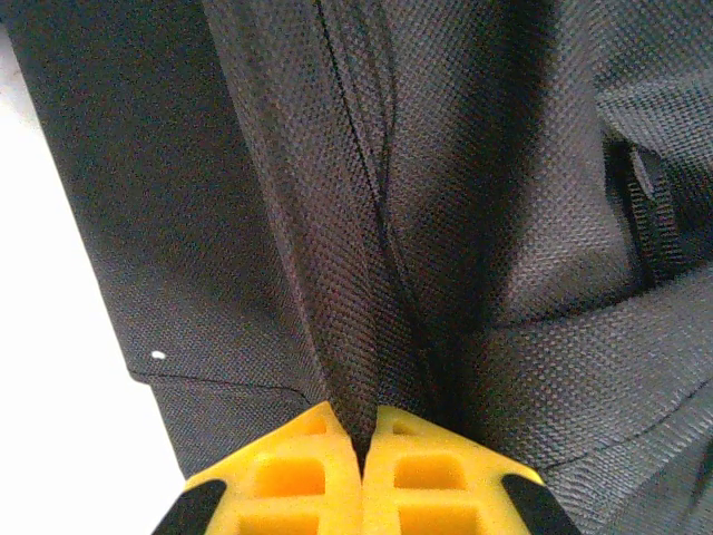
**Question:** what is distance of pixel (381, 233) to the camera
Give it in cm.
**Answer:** About 9.4 centimetres.

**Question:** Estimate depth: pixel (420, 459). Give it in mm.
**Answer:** About 71 millimetres.

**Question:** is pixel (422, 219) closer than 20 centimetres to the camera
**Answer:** Yes.

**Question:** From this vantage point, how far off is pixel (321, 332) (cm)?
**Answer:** About 7.5 centimetres.

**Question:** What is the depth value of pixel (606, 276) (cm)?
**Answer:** About 8.5 centimetres.

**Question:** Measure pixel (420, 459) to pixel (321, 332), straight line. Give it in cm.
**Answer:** About 2.6 centimetres.

